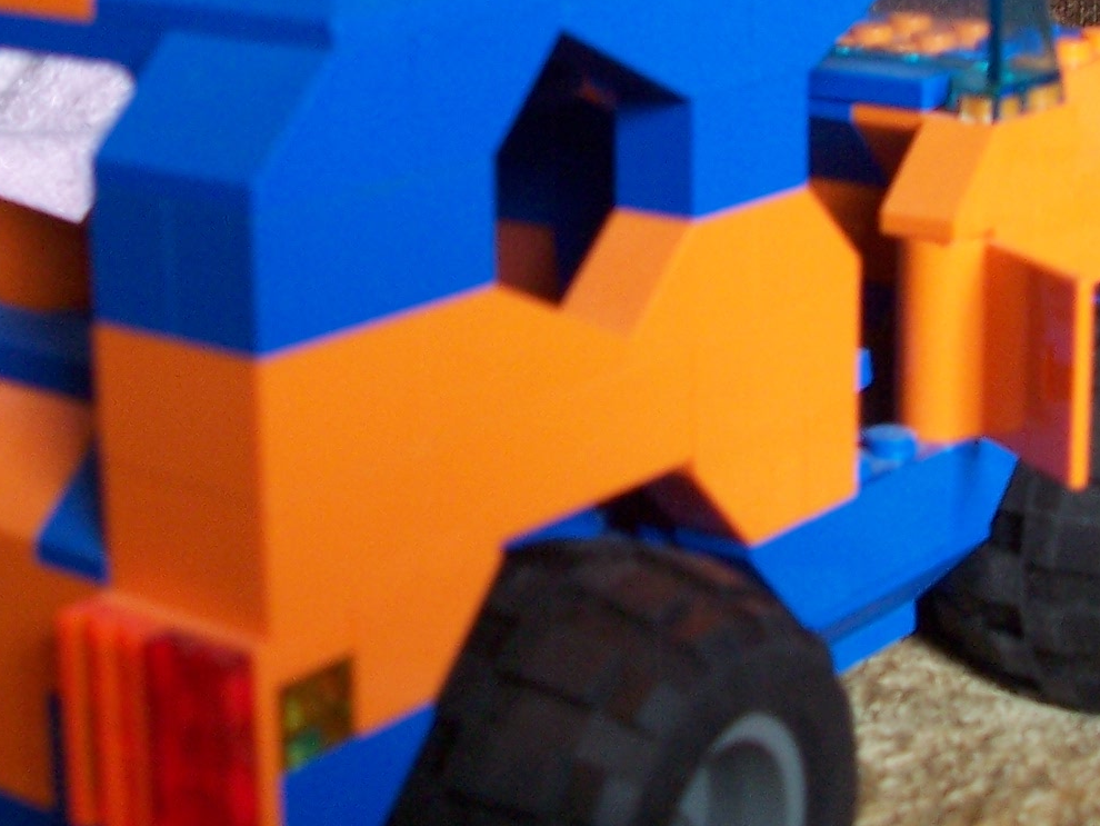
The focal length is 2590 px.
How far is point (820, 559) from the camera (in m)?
0.229
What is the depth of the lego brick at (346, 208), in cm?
18.3
